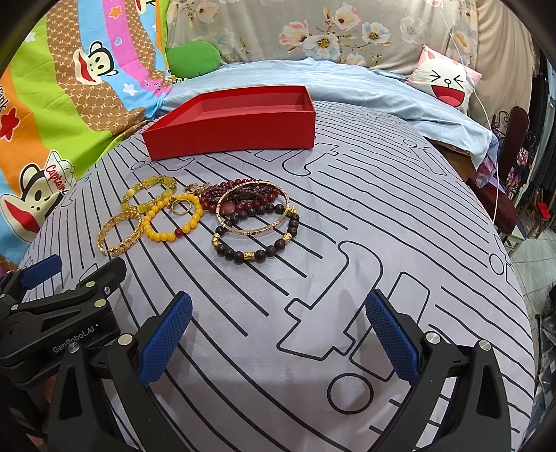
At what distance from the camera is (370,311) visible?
0.107m

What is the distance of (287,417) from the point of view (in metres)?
0.082

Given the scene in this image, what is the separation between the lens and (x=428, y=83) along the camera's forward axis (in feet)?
2.287

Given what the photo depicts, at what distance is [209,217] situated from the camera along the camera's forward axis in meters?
0.186

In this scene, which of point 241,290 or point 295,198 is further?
point 295,198

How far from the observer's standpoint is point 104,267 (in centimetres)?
10.9

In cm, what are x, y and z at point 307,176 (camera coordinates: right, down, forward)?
(3.0, -6.1, 22.0)

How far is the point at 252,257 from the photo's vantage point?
149 millimetres

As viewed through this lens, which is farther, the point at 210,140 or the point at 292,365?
the point at 210,140

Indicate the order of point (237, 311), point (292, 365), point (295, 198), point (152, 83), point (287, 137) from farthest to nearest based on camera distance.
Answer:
point (152, 83)
point (287, 137)
point (295, 198)
point (237, 311)
point (292, 365)

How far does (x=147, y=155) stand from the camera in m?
0.296

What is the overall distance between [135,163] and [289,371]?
355 mm

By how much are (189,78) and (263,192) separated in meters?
1.155

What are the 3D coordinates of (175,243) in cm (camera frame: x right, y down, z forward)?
(-8.7, 0.8, 16.7)

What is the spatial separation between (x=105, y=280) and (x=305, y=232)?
15.1cm

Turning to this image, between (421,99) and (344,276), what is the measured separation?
791 millimetres

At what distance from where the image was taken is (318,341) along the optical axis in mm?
112
